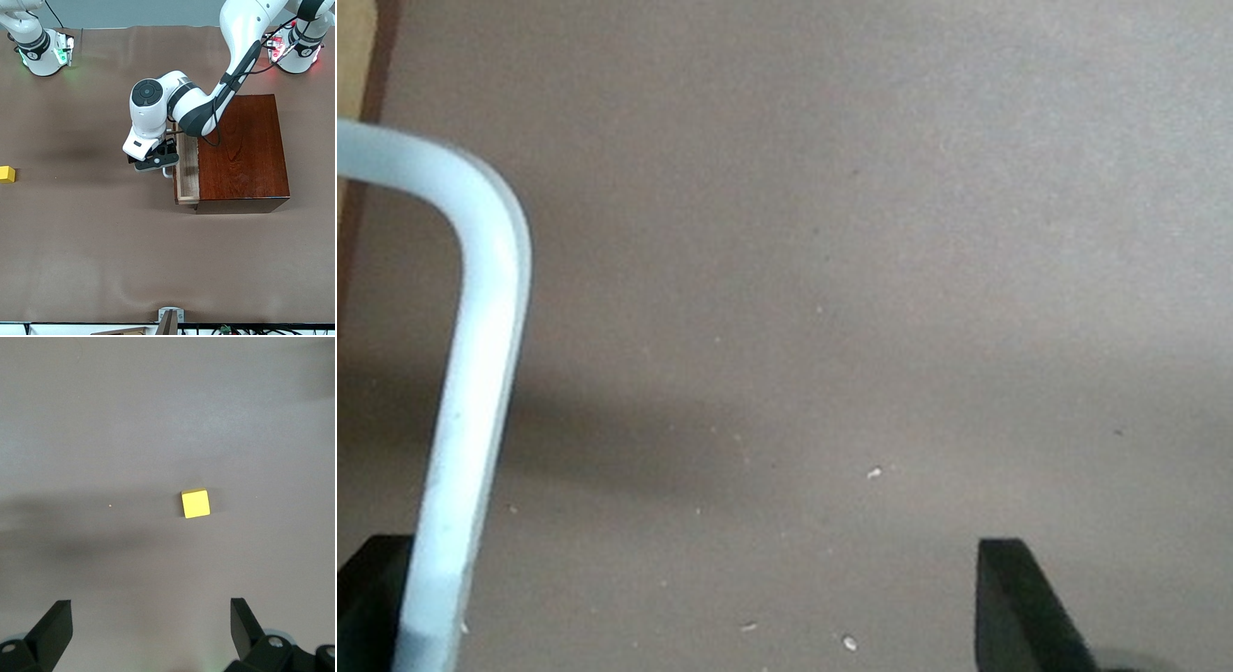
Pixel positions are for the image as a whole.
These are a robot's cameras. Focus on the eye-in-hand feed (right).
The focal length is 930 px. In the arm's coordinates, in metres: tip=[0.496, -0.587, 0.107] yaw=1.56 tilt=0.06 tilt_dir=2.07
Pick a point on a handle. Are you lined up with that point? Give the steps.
Handle: pixel (477, 418)
Spot straight below the gripper: (706, 420)
Gap right in the picture ≈ -0.026 m
Gap up in the picture ≈ 0.043 m
Picture right, in the arm's axes = (cos(yaw), sin(yaw)) = (cos(1.56), sin(1.56)) = (0.011, 1.000)
Picture up, in the arm's axes = (-sin(yaw), cos(yaw)) = (-1.000, 0.011)
Move = gap right × picture right + gap up × picture up = -0.026 × (0.011, 1.000) + 0.043 × (-1.000, 0.011) = (-0.043, -0.026) m
Goal = tip + move = (0.496, -0.587) + (-0.043, -0.026) = (0.453, -0.613) m
Length of the move = √((-0.043)² + (-0.026)²) = 0.050 m
Lined up (within 0.02 m)? 0.050 ≥ 0.02, so no
